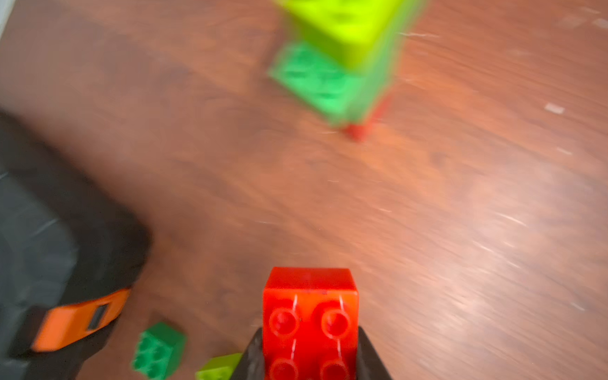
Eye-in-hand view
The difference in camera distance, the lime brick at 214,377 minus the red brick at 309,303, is 11.1 cm.
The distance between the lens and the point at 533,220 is 15.4 cm.
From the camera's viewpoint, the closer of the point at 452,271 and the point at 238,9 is the point at 452,271.
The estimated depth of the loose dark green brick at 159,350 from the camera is 20.2 cm.
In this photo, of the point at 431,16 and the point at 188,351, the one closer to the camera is the point at 431,16.
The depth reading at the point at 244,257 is 20.8 cm.
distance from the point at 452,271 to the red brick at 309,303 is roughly 14.2 cm
